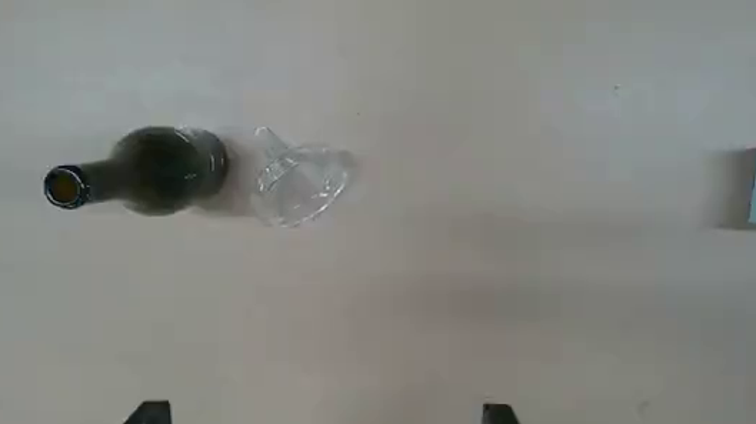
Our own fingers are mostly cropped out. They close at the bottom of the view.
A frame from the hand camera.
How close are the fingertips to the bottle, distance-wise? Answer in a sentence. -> The gap from the gripper tips to the bottle is around 38.2 centimetres.
